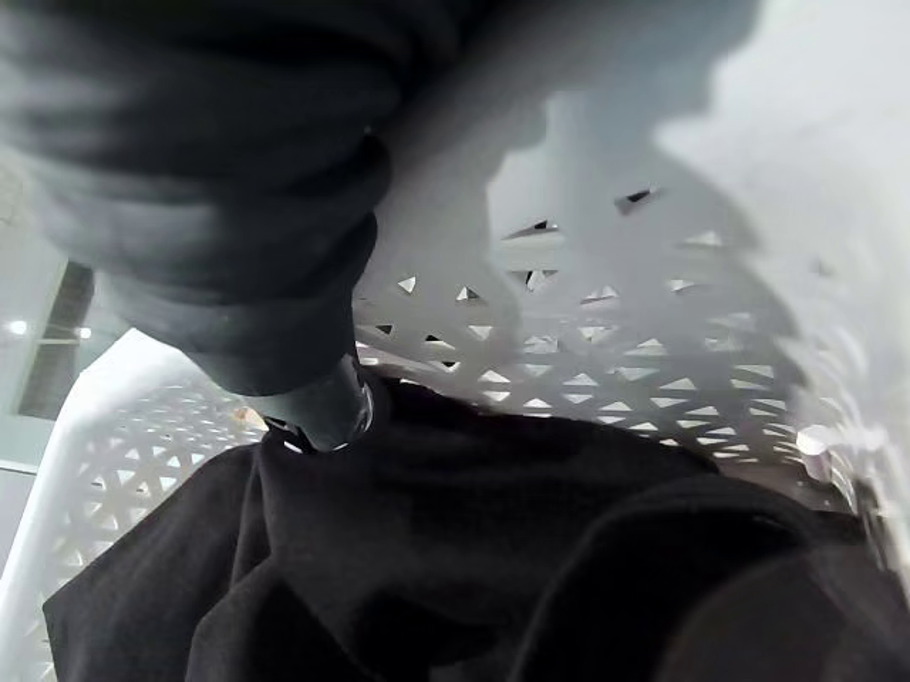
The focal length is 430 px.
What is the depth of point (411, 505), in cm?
11.2
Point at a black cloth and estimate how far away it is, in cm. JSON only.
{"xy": [465, 546], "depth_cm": 10.8}
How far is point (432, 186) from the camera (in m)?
0.067
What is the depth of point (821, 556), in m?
0.105
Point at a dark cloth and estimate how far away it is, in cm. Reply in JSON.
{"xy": [201, 155], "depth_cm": 4.4}
